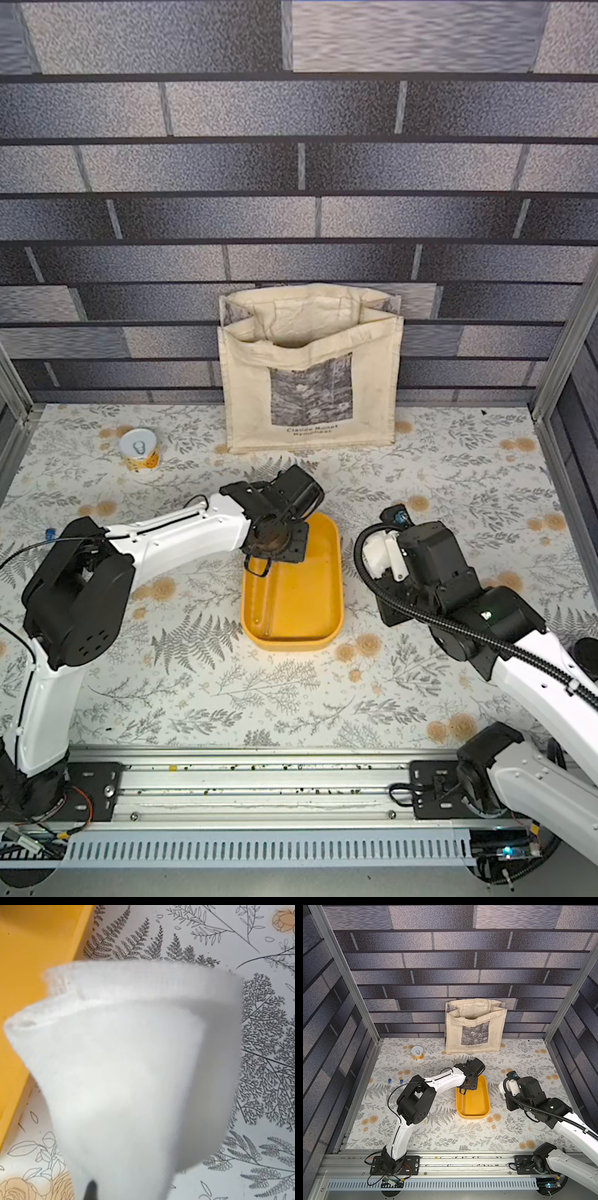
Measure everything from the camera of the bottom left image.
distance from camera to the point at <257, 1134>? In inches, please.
10.1 in

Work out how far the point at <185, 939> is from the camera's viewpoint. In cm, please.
27.2 cm

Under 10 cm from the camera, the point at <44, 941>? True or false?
False

